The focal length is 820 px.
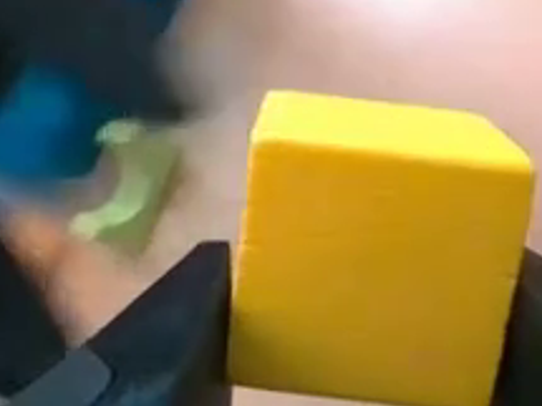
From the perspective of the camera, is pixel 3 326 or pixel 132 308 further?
pixel 3 326

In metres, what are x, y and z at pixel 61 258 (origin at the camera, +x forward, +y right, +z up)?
(0.502, -0.126, -0.033)

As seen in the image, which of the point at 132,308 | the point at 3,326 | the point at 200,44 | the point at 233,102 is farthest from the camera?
the point at 200,44

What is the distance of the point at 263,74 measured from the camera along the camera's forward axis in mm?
392

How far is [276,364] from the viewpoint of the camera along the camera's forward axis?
0.301 feet

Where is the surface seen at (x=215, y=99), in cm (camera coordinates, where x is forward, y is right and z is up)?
(41.7, -2.8, 5.3)

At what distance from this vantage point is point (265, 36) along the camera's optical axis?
0.397m

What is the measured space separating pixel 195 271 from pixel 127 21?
5.0 cm

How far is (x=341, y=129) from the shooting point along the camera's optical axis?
3.62 inches

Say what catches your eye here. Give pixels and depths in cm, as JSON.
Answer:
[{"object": "cube", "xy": [381, 253], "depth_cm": 8.8}]

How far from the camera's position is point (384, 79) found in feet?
1.073

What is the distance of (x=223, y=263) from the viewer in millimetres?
94

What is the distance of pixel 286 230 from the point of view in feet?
0.290

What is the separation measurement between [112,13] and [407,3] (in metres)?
0.226

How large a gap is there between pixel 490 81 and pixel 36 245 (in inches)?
12.65

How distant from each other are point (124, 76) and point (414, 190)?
5.0cm

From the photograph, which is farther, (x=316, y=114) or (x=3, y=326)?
(x=3, y=326)

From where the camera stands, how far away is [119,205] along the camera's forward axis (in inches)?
16.64
